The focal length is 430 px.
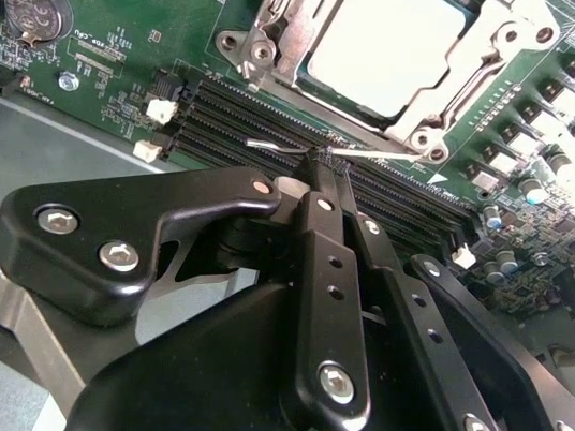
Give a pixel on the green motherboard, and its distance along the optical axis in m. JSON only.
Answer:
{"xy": [108, 64], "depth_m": 0.164}

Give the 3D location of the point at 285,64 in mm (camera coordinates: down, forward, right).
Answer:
(-54, 149, -1)

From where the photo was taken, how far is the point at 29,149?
163 millimetres

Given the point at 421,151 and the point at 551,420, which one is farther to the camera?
the point at 421,151

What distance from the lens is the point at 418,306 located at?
9.2cm

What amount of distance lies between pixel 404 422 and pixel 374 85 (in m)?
0.114

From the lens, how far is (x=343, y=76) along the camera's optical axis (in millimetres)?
149

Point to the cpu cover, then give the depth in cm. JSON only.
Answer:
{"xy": [274, 4], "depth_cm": 13.8}

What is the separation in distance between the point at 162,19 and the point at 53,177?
0.237ft

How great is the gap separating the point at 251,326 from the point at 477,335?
5.7cm

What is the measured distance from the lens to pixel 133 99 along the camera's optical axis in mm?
173

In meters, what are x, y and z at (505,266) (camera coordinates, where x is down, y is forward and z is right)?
(0.024, 0.204, 0.105)

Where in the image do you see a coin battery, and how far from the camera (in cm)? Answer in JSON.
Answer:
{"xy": [31, 10], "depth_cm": 14.7}

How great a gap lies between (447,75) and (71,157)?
5.83 inches

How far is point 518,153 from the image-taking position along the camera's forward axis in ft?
0.557

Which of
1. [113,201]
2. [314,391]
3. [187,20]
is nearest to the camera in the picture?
[314,391]

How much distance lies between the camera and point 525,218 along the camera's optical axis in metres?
0.193

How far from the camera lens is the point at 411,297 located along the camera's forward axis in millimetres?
93

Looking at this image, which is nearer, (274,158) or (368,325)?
(368,325)

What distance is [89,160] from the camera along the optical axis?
17.4cm
